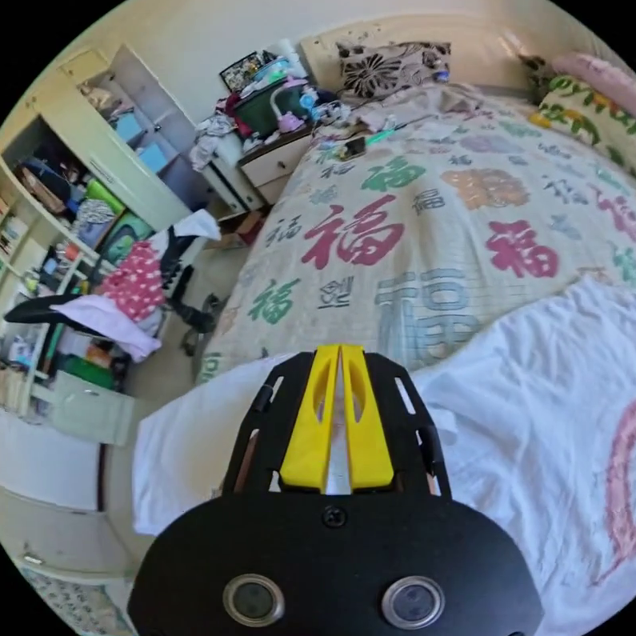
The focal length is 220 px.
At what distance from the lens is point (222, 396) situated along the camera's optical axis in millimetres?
211

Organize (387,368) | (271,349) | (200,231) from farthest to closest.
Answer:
1. (200,231)
2. (271,349)
3. (387,368)

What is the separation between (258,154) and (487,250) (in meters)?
1.479

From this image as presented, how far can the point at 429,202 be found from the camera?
372mm

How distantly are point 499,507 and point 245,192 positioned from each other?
1.930 metres

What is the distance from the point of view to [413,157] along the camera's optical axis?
1.662ft

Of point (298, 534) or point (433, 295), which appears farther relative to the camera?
point (433, 295)

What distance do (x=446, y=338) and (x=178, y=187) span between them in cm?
259.9

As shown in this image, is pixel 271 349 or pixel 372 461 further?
pixel 271 349

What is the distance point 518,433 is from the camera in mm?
165

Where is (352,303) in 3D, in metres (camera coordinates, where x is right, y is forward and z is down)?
(0.053, 0.349, -0.023)

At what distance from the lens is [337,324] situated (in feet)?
1.121

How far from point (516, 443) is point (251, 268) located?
24.56 inches

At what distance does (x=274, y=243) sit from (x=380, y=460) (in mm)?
576

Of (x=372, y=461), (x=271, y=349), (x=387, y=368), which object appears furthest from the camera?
(x=271, y=349)

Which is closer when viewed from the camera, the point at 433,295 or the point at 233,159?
the point at 433,295

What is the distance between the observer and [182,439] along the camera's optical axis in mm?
200

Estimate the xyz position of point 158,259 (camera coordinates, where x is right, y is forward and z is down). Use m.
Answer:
(-0.522, 0.631, -0.200)

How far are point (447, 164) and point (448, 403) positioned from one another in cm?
56.7

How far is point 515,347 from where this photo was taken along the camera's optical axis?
0.685 ft

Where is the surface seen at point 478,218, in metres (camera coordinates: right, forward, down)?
(0.282, 0.321, -0.189)

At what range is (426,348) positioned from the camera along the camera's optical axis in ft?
0.856

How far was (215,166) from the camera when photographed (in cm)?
132.0
